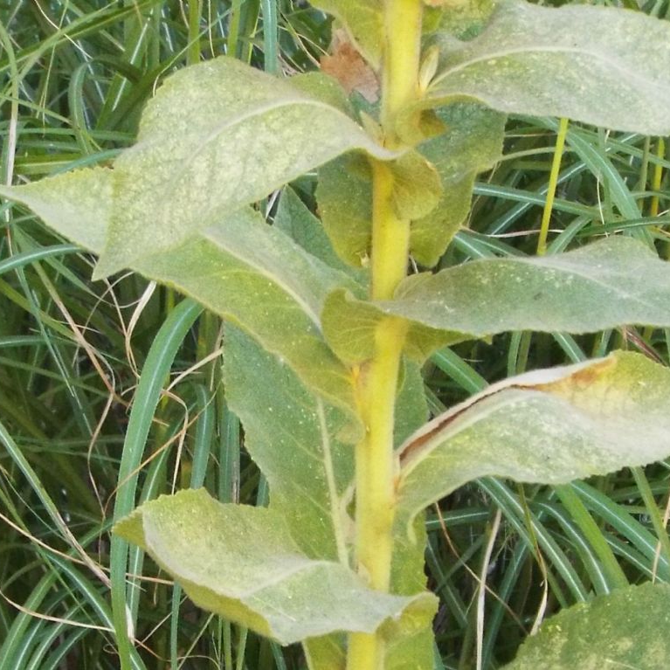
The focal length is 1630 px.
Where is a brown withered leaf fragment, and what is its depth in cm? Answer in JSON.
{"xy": [349, 67], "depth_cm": 81.8}
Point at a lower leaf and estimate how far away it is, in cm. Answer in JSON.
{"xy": [259, 569], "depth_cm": 72.8}
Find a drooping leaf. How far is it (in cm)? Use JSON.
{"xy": [527, 298], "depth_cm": 72.3}
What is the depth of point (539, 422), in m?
0.775
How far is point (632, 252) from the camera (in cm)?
75.0
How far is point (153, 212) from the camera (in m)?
0.630
